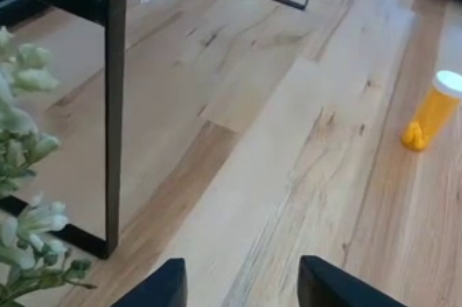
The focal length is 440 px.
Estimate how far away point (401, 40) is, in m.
0.502
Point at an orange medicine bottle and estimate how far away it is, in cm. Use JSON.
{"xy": [450, 89], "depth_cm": 31.9}
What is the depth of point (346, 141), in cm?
35.6
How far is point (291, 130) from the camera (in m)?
0.353
